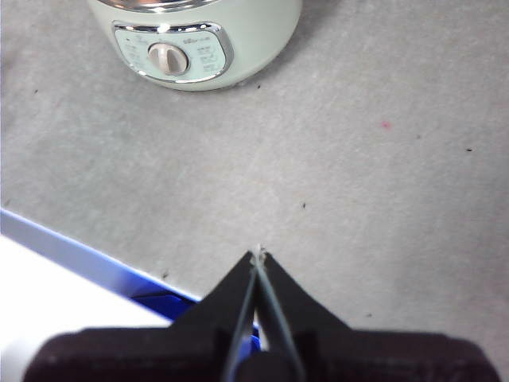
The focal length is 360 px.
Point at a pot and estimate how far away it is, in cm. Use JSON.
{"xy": [238, 32], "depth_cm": 35.8}
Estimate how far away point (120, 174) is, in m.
0.420
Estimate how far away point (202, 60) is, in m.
0.368
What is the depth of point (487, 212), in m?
0.359
